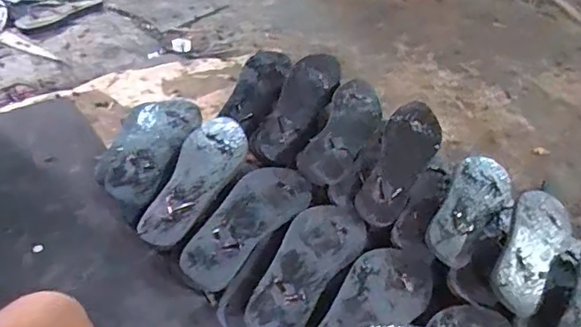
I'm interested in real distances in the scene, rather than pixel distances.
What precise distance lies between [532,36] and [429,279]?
113.8 centimetres

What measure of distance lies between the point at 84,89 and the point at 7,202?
1.073 ft

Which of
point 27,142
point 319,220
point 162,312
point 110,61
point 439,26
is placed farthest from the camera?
point 439,26

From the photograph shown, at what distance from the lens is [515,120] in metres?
1.173

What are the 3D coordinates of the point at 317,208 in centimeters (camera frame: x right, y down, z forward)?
(4.0, 6.7, 78.0)

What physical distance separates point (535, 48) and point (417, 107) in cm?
89.0

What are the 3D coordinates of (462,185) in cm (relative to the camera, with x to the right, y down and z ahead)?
(25.2, 3.2, 76.6)

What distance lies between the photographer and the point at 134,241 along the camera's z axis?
2.470 ft

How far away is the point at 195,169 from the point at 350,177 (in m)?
0.240

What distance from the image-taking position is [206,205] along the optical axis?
2.440ft

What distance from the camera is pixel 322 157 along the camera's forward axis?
0.834 metres

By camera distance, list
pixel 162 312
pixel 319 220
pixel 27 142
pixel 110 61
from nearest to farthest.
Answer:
pixel 162 312 → pixel 319 220 → pixel 27 142 → pixel 110 61

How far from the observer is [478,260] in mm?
713

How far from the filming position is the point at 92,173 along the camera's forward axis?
2.817 feet

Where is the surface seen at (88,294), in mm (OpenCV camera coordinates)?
(-265, 172, 688)

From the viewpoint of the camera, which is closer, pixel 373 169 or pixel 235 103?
pixel 373 169

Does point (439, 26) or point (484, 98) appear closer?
point (484, 98)

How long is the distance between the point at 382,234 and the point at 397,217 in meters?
0.039

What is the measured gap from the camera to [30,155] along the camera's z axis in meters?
0.872

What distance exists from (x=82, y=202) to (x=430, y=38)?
3.466ft

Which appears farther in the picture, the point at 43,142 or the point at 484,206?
the point at 43,142

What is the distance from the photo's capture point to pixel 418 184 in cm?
79.7

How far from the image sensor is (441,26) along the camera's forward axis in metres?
1.529
